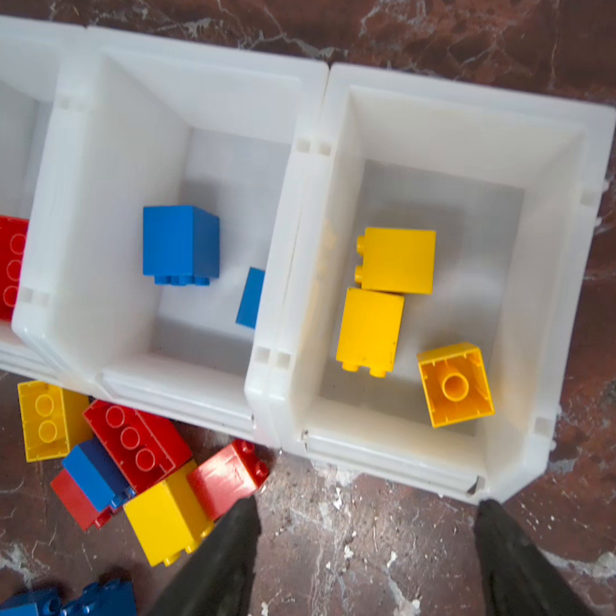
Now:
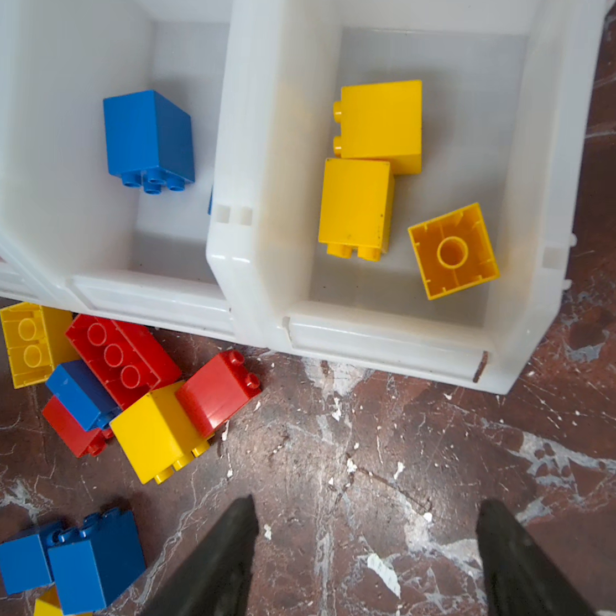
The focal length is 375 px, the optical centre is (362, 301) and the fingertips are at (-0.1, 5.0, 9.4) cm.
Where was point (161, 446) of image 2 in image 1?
[173, 533]
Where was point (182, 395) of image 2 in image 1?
[194, 480]
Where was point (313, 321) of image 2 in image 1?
[328, 435]
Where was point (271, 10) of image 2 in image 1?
[319, 188]
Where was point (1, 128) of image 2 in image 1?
[58, 251]
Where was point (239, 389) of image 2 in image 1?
[249, 479]
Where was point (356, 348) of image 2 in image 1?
[364, 458]
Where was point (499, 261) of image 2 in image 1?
[494, 398]
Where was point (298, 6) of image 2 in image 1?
[339, 175]
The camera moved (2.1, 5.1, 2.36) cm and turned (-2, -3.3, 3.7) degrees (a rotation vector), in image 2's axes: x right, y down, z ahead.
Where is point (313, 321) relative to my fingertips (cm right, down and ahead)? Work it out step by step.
Match in image 1: (328, 435)
Lens distortion: small, but non-square pixels can throw off triangulation
Estimated depth ≈ 17.5 cm
Right of the camera = (x − centre x) × depth ÷ focal length = (313 − 362) × 17.5 ÷ 375 = -2.3 cm
Down from the camera = (y − centre y) × depth ÷ focal length = (321 − 301) × 17.5 ÷ 375 = 0.9 cm
Offset = (right, down, depth) − fingertips = (-2.3, 0.9, 17.5) − (-0.1, 5.0, 9.4) = (-2.2, -4.1, 8.1) cm
Between the fingers? no
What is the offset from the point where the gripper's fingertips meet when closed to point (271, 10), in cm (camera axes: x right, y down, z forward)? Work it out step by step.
Match in image 1: (319, 188)
Lens distortion: small
Corrected for the turn = (319, 188) rotated by (2, 3.3, -3.7) degrees = (333, 177)
Shift in y = 177 − 10 = 167 px
Pixels from centre = 177 − 301 = -124 px
Depth = (focal length × move down − pixels from centre × move ahead) ÷ shift = (375 × 5.1 − (-124) × 2.36) ÷ 167 = (1912.5 − (-292.64)) ÷ 167 = 2205.14 ÷ 167 = 13.2 cm
Right of the camera ≈ -3.2 cm
Down from the camera ≈ -9.6 cm
Offset = (right, down, depth) − fingertips = (-3.2, -9.6, 13.2) − (-0.1, 5.0, 9.4) = (-3.1, -14.6, 3.8) cm
Between the fingers? no
